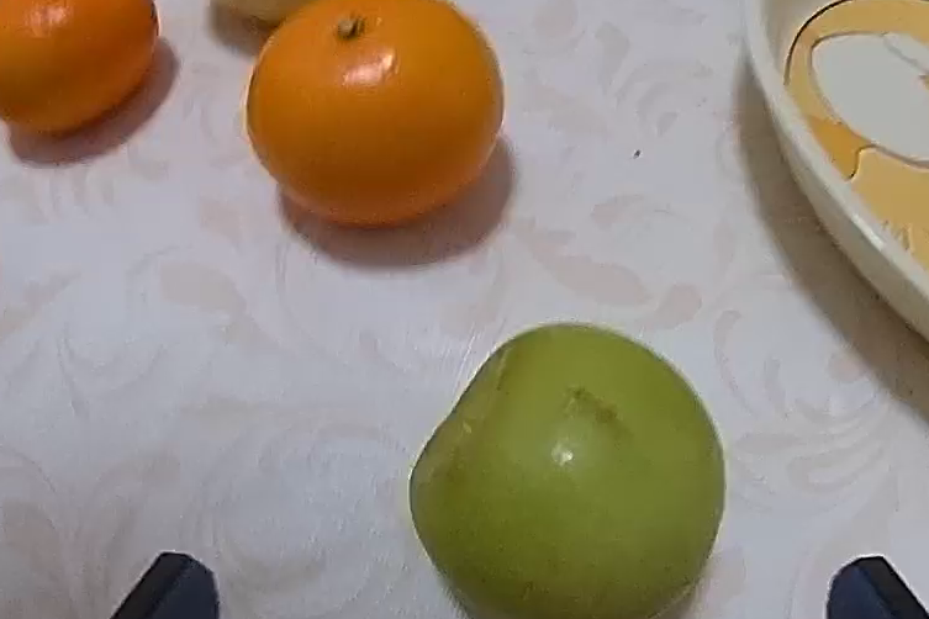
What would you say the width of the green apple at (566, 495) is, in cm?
Around 4.7 centimetres, I'd say.
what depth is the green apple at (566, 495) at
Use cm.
Maybe 10.8 centimetres.
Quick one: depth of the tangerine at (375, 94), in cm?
Estimated at 14.3 centimetres.
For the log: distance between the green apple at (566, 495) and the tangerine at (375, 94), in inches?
3.4 inches
